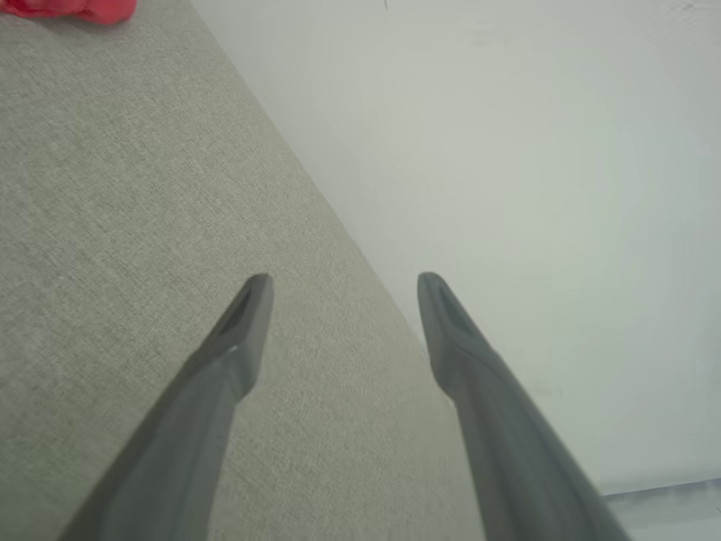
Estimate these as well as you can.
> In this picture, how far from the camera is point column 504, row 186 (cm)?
61.0
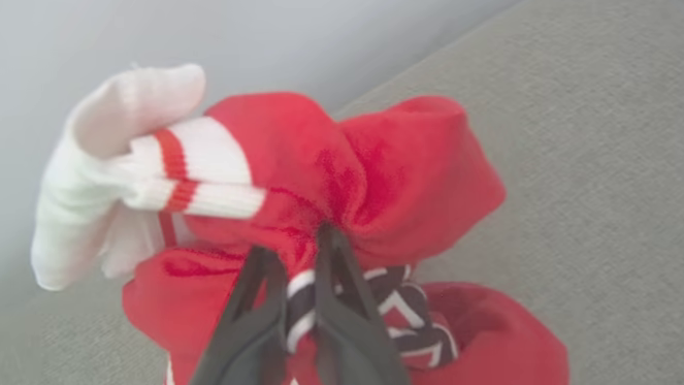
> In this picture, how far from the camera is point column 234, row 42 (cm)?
48.0
